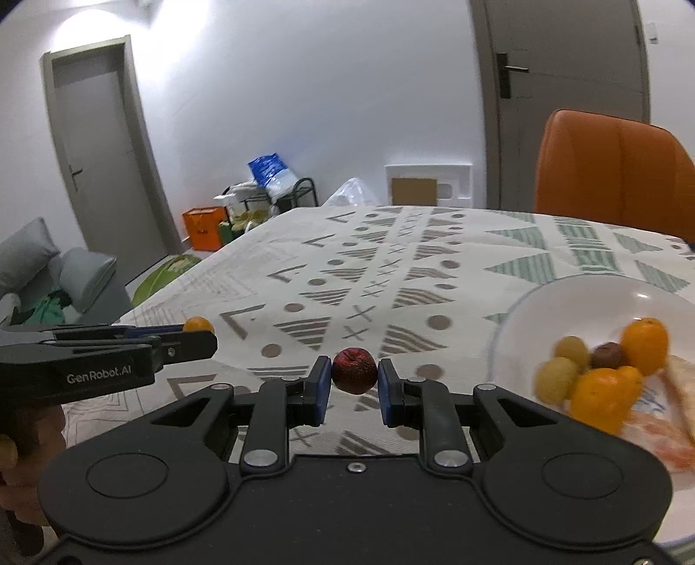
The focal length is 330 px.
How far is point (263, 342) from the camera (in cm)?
26.0
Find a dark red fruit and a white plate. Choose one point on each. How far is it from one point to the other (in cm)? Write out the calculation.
Dark red fruit: at (353, 373), depth ~ 12.7 cm
White plate: at (590, 307), depth ~ 19.5 cm
Gap across the image ~ 17.5 cm
Depth gap = 19.5 - 12.7 = 6.8 cm
Total distance = sqrt(gap across the image**2 + depth gap**2) = sqrt(17.5**2 + 6.8**2) = 18.8 cm
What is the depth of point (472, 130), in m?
1.383
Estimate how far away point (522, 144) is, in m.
1.305
